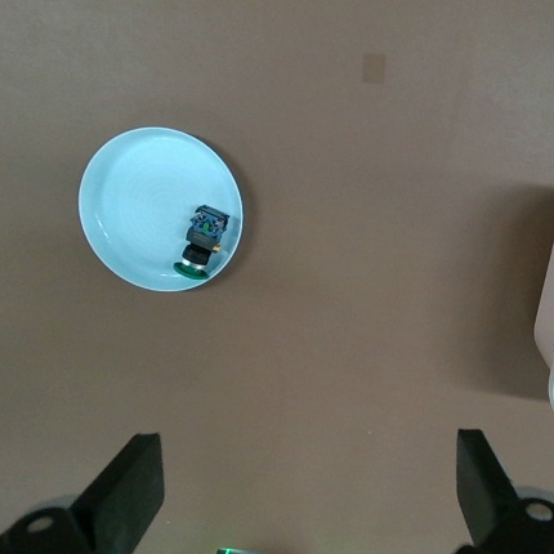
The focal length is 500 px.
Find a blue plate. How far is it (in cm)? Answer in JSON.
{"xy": [143, 186], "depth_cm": 56.1}
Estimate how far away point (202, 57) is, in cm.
52.9
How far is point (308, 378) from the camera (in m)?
0.614
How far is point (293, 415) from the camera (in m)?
0.627
